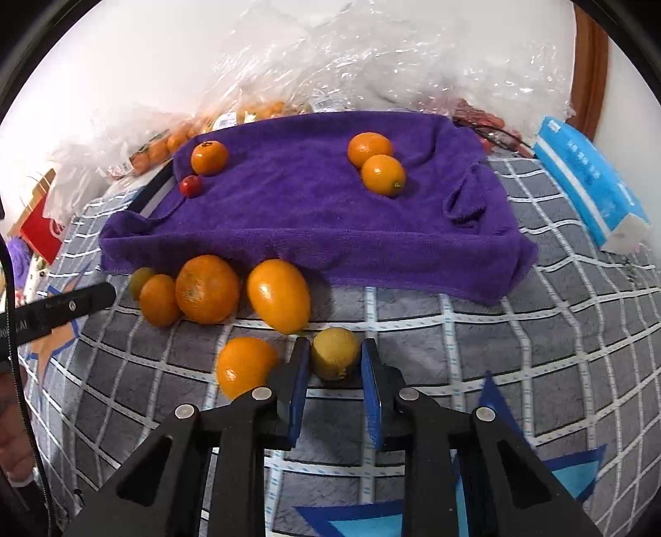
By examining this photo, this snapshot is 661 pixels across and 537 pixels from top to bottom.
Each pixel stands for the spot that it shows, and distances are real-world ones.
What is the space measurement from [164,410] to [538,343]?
0.215 m

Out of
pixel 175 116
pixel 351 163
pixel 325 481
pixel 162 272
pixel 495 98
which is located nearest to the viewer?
pixel 325 481

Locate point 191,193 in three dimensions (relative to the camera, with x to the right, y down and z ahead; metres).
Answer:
(-0.148, -0.090, 0.220)

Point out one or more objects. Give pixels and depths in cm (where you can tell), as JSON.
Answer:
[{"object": "blue tissue pack", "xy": [591, 186]}, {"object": "small red fruit", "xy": [191, 186], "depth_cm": 21.7}, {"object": "grey checked bedcover", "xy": [517, 331], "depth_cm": 11.2}, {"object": "small round yellow-green fruit", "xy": [335, 358], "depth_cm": 10.7}, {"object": "purple terry towel", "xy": [310, 215], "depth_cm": 18.5}]

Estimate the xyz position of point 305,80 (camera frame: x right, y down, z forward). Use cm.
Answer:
(-4.2, -28.4, 27.5)

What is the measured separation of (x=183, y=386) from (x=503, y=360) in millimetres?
176

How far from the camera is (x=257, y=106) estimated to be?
30.1 cm

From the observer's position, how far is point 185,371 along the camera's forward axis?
125mm

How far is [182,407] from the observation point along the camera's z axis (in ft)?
0.204

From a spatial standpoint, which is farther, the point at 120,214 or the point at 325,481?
the point at 120,214

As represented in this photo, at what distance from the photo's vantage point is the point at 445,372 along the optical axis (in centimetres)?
11.1

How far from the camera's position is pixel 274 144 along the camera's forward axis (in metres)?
0.265

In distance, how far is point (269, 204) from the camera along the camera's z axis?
0.199m

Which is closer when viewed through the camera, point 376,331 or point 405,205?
point 376,331

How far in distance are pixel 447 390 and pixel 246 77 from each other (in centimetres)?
43.6

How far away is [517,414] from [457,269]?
8.5 cm

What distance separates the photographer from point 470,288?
0.126 m

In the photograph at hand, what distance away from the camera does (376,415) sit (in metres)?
0.071
